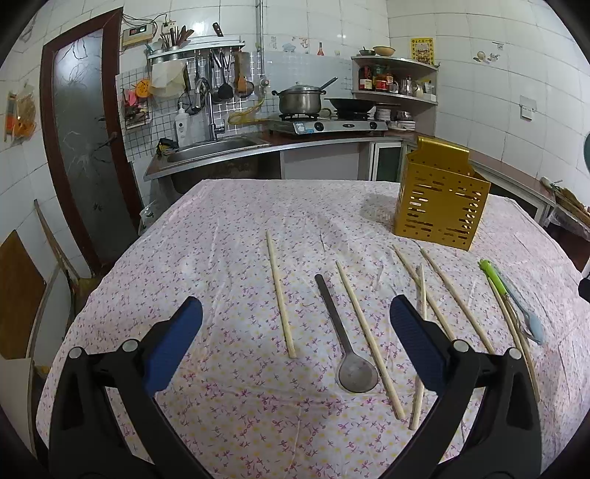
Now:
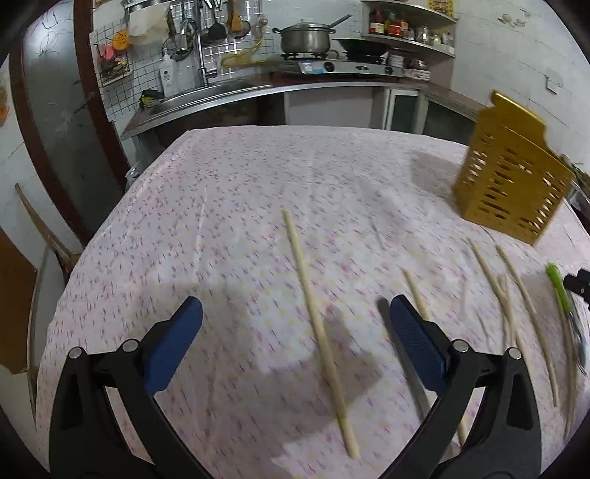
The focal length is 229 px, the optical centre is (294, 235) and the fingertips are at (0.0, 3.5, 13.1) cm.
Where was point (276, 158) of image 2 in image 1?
[266, 202]
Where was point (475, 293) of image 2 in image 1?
[390, 275]
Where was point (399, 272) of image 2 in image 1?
[333, 262]
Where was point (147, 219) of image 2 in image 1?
[178, 234]
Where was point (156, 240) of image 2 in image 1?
[185, 245]
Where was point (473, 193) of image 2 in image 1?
[400, 215]
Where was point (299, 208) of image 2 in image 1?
[276, 230]
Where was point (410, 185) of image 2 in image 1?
[356, 216]
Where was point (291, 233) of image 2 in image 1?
[269, 243]
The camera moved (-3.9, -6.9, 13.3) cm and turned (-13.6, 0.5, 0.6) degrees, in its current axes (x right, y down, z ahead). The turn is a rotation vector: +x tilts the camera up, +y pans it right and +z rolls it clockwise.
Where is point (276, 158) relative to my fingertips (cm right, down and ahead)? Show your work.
In image 1: (266, 202)
Lens distortion: small
Corrected for the turn = (266, 202) rotated by (13.6, -0.5, -0.6) degrees = (261, 144)
Shift in x = 261 - 276 = -15 px
Pixels from centre = 261 - 294 = -33 px
Depth = (focal length * move right - pixels from centre * move ahead) / shift = (229 * (-3.9) - (-33) * 13.3) / (-15) = (-893.1 - (-438.9)) / (-15) = -454.2 / (-15) = 30.3 cm
Right of the camera: about -2.5 cm
Down from the camera: about -10.6 cm
Offset = (right, down, depth) - fingertips = (-2.5, -10.6, 30.3) - (0.0, 3.5, 13.1) = (-2.5, -14.1, 17.2) cm
Would closing now pinch that exact spot? no
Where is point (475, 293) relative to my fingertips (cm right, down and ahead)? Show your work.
In image 1: (390, 275)
Lens distortion: too large to triangulate
Depth by eye: about 15.8 cm
Right of the camera: about 16.9 cm
Down from the camera: about 5.4 cm
Offset = (right, down, depth) - fingertips = (16.9, 5.4, 15.8) - (0.0, 3.5, 13.1) = (16.9, 1.9, 2.7) cm
Would closing now pinch that exact spot? no
